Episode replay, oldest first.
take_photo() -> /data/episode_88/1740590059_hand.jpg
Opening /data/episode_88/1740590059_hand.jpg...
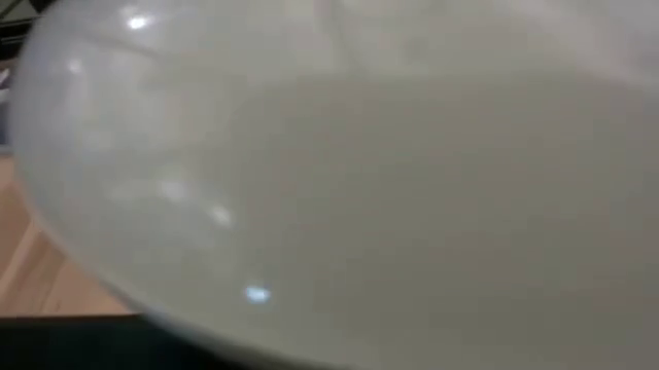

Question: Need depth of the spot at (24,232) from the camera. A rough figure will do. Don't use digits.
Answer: twenty-four centimetres

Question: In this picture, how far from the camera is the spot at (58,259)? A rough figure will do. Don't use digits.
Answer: twenty-three centimetres

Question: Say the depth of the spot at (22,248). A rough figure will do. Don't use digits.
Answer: twenty-three centimetres

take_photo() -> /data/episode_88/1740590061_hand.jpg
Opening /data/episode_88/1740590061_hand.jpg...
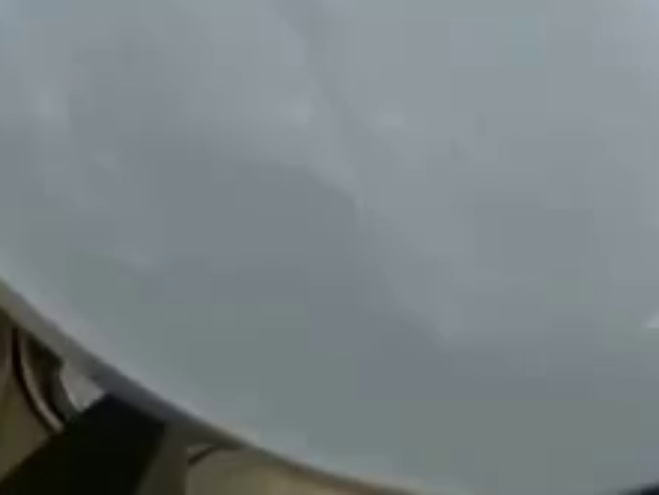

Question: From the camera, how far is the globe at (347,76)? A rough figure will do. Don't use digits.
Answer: seven centimetres

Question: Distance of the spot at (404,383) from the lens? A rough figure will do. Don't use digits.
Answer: six centimetres

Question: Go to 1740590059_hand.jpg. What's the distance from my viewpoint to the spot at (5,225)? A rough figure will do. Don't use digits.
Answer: twenty-five centimetres

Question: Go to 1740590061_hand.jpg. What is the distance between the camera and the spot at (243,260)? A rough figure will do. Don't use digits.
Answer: six centimetres

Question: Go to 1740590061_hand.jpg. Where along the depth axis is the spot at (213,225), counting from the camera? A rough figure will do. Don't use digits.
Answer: six centimetres

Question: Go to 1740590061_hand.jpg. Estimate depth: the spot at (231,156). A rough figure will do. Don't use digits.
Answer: seven centimetres

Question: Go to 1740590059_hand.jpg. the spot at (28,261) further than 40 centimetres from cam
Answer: no

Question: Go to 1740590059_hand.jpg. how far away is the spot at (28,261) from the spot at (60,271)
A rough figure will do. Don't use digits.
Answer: three centimetres

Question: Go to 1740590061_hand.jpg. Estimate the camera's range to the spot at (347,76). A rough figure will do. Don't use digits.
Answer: seven centimetres

